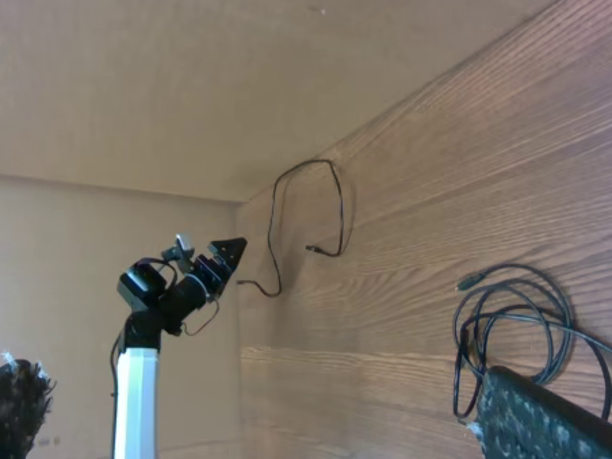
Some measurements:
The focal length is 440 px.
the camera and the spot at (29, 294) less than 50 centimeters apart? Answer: no
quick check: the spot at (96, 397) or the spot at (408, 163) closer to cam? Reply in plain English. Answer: Looks like the spot at (408, 163).
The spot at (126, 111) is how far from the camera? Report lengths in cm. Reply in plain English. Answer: Looks like 65 centimeters.
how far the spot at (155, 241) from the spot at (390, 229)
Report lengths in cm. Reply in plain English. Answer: 62 centimeters
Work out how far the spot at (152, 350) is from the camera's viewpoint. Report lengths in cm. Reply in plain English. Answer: The camera is 65 centimeters from the spot at (152, 350).
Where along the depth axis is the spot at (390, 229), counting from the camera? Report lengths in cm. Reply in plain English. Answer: The spot at (390, 229) sits about 69 centimeters away.
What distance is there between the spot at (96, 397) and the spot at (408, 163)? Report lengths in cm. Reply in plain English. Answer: Roughly 82 centimeters in a straight line.
